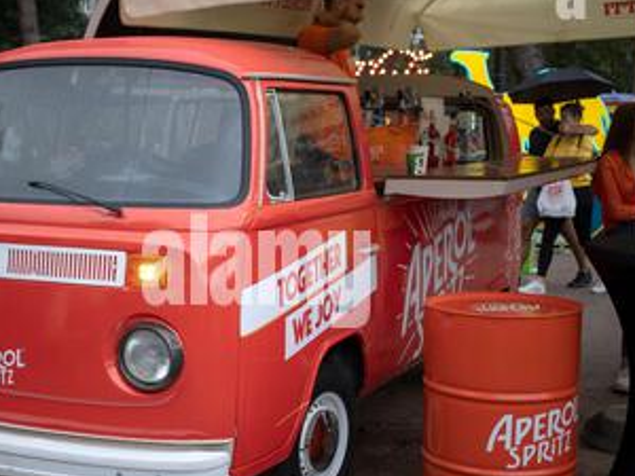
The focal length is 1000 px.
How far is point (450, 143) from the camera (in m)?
6.367
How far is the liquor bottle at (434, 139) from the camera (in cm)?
608.2
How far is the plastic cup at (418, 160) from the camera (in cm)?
543.8
